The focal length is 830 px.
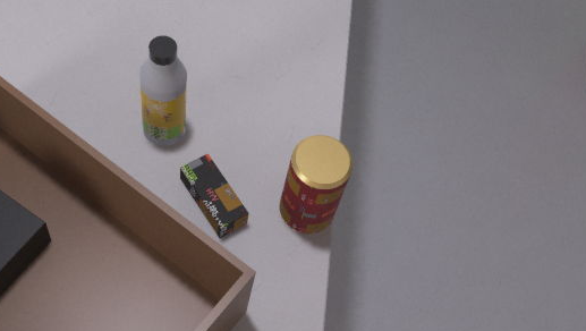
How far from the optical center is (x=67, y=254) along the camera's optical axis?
915mm

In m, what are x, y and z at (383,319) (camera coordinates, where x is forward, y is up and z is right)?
(1.706, -0.314, 0.185)

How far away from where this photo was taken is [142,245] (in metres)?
0.93

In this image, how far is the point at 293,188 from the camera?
0.90 meters

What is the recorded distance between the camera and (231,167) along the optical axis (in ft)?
3.28

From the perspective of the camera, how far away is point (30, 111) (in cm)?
87.2

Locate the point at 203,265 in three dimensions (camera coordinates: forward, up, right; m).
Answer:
(0.868, -0.105, -0.094)

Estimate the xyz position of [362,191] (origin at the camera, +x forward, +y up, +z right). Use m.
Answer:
(1.844, -0.057, 0.153)

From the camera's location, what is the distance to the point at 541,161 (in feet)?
6.37

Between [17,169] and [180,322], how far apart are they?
0.27 metres

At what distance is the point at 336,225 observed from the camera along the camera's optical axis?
1795mm

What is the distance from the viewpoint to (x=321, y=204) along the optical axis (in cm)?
89.8

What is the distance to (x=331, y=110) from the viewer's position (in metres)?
1.06
